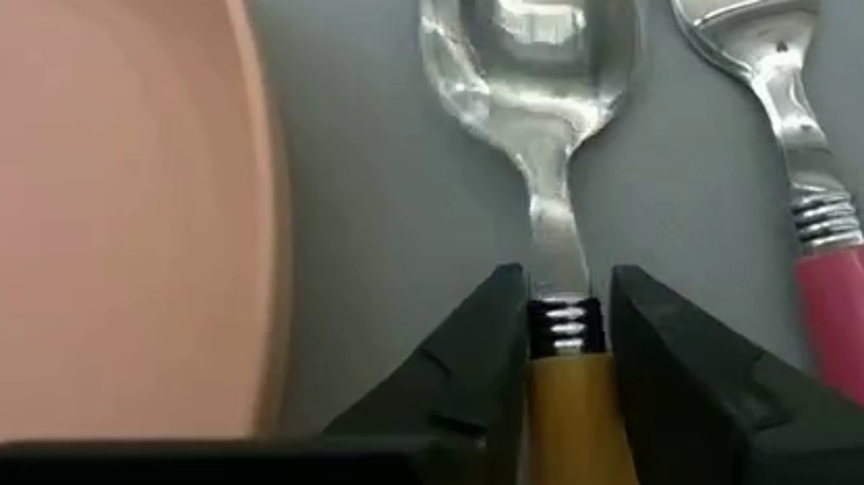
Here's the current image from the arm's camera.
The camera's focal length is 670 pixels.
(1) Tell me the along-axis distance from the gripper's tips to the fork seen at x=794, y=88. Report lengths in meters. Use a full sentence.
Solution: The approach-axis offset between the TCP and the fork seen at x=794, y=88 is 0.024m.
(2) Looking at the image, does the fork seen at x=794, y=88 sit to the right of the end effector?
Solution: yes
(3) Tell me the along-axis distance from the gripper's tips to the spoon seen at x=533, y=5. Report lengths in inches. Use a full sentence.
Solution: Only counting the approach direction, the spoon seen at x=533, y=5 is forward of the fingertip plane by 1.3in.
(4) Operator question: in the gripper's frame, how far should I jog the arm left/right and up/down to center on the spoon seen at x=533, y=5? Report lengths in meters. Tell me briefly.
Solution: The gripper should go 0.008m left and 0.043m up.
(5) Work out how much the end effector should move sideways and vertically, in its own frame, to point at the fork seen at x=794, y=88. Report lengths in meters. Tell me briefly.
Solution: It's 0.039m right and 0.030m up in the gripper's frame.
